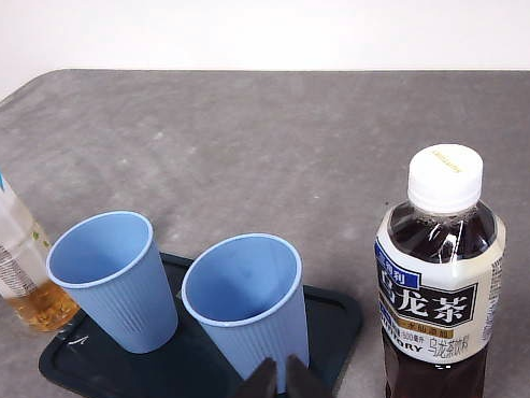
Operator: Would making a life-size cutout of the cap at column 445, row 171 as large as the bottle at column 440, row 241 really is require scaling it down?
Robot: No
Operator: Which direction, left or right, would you tug the bottle at column 440, row 241 to get it nearer the middle of the image?
Robot: Left
Operator: To crop the bottle at column 440, row 241 out of the photo while keeping the cap at column 445, row 171, which edge should you trim from: top or bottom?
Robot: Bottom
Operator: Suppose another picture is butted against this photo's right edge. Is the bottle at column 440, row 241 nearer that shared border than the opposite edge?
Robot: Yes
